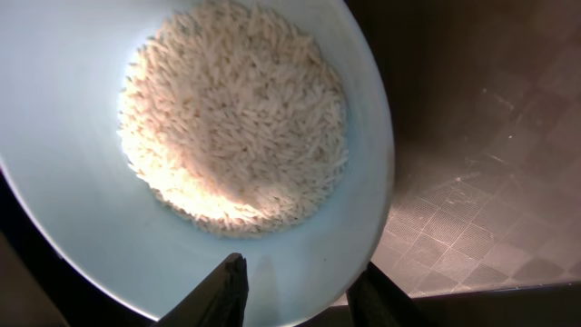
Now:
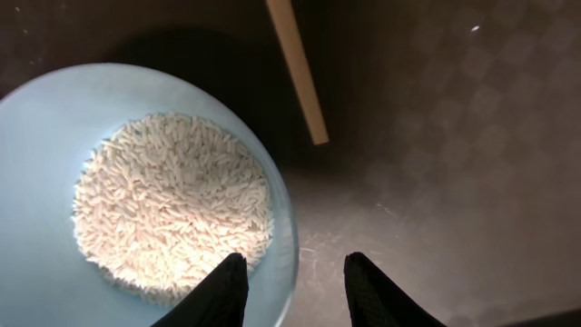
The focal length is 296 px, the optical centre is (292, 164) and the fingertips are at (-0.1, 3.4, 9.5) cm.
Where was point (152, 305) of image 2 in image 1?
[204, 232]
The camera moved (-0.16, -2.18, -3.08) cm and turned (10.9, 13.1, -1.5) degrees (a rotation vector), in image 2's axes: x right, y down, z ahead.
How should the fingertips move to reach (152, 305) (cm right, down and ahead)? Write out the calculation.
In image 1: (204, 232)
Lens distortion: small
Corrected for the turn = (204, 232) rotated by (-10.9, -13.1, 1.5) degrees = (111, 302)
Parallax in x = 111 - 152 = -41 px
Pixels from centre = 111 - 292 = -181 px
Depth = (focal length * move right - pixels from centre * move ahead) / parallax = (296 * (-0.16) - (-181) * (-3.08)) / (-41) = (-47.36 - 557.48) / (-41) = -604.84 / (-41) = 14.8 cm
Right of the camera = (x - centre x) * depth / focal length = (152 - 292) * 14.8 / 296 = -7.0 cm
Down from the camera = (y - centre y) * depth / focal length = (305 - 164) * 14.8 / 296 = 7.1 cm
Offset = (right, down, depth) - fingertips = (-7.0, 7.1, 14.8) - (-0.1, 3.4, 9.5) = (-6.9, 3.7, 5.3) cm
Is that point where the fingertips would close? no
